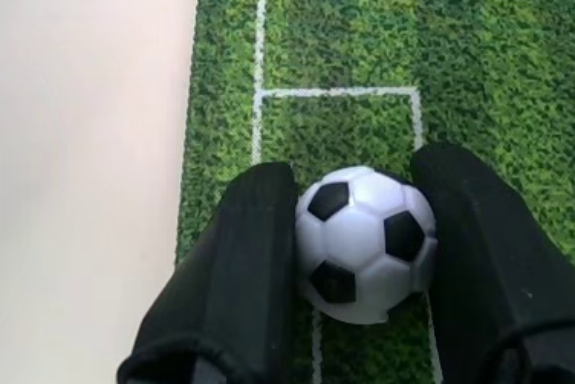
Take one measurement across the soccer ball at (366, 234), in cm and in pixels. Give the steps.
Real span ≈ 2.2 cm
Edges: (366, 167), (366, 325)
Apparent span = 325 - 167 = 158 px
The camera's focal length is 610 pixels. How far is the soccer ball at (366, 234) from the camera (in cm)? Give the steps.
Depth = focal length × real span / apparent span = 610 × 2.2 / 158 = 8.5 cm
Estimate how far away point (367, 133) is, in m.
0.109
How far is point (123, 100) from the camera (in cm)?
11.6
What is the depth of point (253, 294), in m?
0.065
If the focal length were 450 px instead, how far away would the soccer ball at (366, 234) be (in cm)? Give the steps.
Depth = focal length × real span / apparent span = 450 × 2.2 / 158 = 6.3 cm
